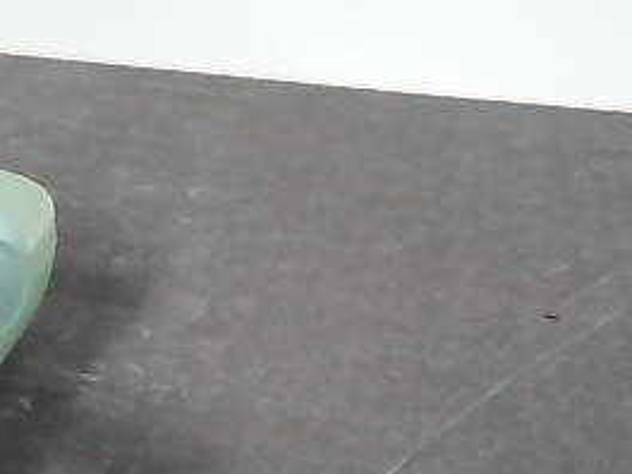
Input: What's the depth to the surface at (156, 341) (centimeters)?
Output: 42.2 cm
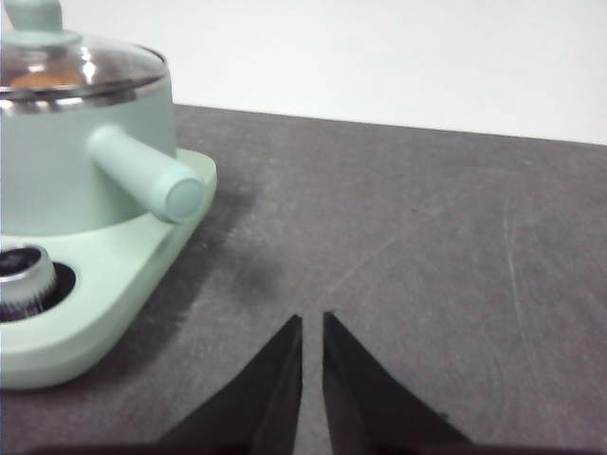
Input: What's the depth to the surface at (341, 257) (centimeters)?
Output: 37.8 cm
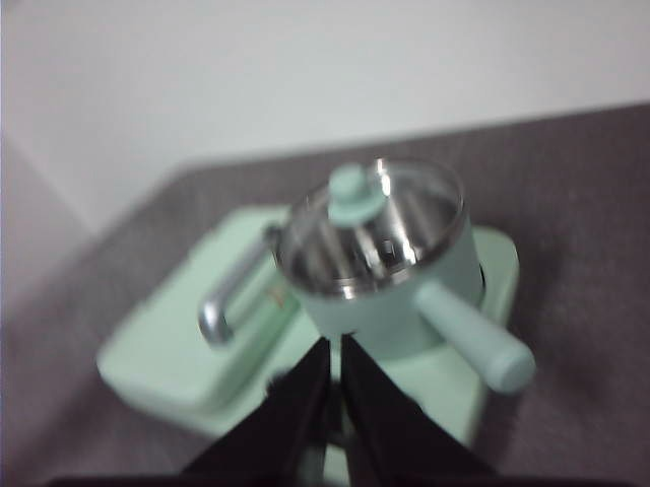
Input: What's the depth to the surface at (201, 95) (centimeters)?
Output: 91.9 cm
